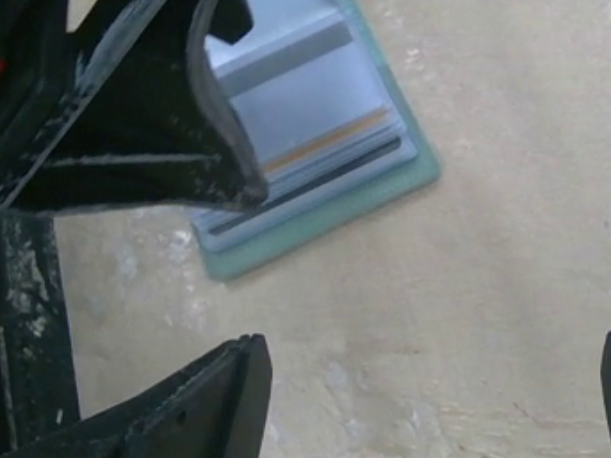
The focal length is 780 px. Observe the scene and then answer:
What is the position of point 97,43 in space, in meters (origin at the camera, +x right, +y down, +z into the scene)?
(-0.043, -0.040, 0.172)

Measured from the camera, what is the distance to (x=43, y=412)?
0.342m

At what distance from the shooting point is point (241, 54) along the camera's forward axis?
34.0cm

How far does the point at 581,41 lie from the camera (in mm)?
316

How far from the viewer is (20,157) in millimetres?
192

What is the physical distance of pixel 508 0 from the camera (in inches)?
12.97

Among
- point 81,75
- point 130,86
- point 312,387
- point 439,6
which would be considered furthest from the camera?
point 439,6

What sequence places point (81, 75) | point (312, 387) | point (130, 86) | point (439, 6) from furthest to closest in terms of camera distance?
point (439, 6) → point (312, 387) → point (130, 86) → point (81, 75)

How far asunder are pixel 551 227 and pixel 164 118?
0.543 ft

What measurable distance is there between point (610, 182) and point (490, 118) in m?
0.057

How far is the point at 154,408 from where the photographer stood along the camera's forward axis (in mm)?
107

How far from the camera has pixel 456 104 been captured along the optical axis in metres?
0.325

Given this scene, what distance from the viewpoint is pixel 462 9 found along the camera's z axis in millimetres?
334

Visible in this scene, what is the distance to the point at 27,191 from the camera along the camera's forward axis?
21.0cm

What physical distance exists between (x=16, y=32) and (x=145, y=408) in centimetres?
12.1

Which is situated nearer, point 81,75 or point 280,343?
point 81,75

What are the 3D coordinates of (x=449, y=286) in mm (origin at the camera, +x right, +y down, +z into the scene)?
(58, 23, 308)

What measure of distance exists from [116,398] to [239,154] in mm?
148

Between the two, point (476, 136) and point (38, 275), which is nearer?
point (476, 136)

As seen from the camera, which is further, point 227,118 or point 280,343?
point 280,343

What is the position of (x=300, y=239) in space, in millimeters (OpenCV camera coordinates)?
(-1, 4, 322)

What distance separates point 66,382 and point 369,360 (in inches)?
4.96

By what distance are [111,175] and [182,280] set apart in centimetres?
12.2
